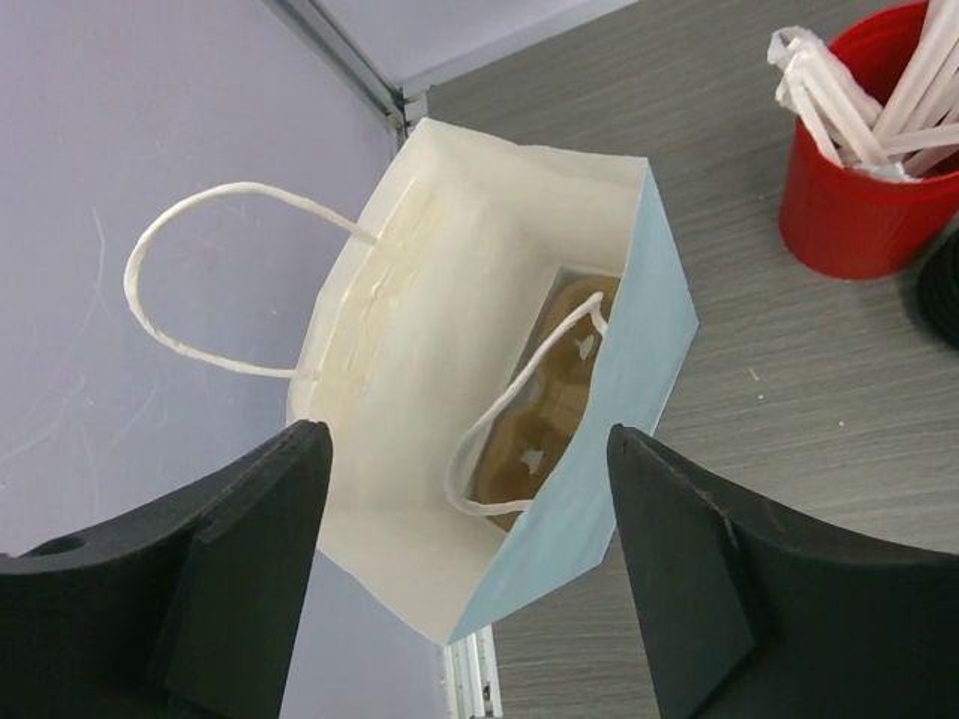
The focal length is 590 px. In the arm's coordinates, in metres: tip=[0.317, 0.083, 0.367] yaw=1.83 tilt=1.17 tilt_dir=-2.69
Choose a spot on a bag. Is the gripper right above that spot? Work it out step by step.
Bag: pixel (490, 238)
Spot straight below the gripper: (570, 462)
Gap right in the picture ≈ -0.070 m
Gap up in the picture ≈ 0.150 m
Picture right, in the arm's axes = (cos(yaw), sin(yaw)) = (cos(1.83), sin(1.83)) = (-0.256, 0.967)
Picture up, in the arm's axes = (-sin(yaw), cos(yaw)) = (-0.967, -0.256)
Move = gap right × picture right + gap up × picture up = -0.070 × (-0.256, 0.967) + 0.150 × (-0.967, -0.256) = (-0.127, -0.106) m
Target = tip + move = (0.317, 0.083) + (-0.127, -0.106) = (0.190, -0.023) m
Length of the move = √((-0.127)² + (-0.106)²) = 0.165 m
Lined up (within 0.02 m)? 0.165 ≥ 0.02, so no
